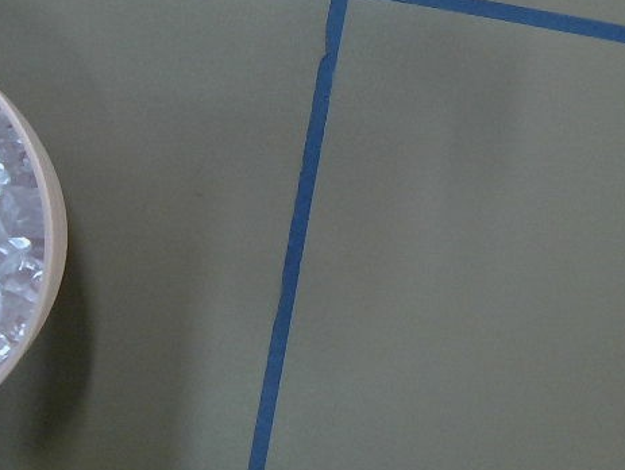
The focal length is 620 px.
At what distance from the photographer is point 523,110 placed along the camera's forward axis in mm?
374

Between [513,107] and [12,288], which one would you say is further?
[513,107]

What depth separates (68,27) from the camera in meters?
0.368

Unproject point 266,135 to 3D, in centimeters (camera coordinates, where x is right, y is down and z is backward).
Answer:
(-2.7, -5.9, -37.3)

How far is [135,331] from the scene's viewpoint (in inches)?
14.87

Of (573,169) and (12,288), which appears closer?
(12,288)

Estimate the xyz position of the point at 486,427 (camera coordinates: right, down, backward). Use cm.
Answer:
(10.7, 11.8, -38.5)

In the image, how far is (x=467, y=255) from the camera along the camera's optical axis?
0.379 meters

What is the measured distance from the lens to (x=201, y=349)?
37.9 centimetres

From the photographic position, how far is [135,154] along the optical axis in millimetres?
372

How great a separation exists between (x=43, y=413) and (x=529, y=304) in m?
0.302

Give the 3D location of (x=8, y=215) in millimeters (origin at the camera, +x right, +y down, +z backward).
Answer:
(-155, -10, -319)

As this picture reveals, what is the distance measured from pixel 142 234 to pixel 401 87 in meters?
0.179

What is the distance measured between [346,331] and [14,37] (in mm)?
264

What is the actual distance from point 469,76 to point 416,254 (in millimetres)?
111

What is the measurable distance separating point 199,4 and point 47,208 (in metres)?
0.160

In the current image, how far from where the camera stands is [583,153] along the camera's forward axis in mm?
376

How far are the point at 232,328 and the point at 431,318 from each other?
12.1cm

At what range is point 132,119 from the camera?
371 millimetres

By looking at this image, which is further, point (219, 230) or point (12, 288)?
point (219, 230)

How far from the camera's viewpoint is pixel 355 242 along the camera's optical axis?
1.237 feet
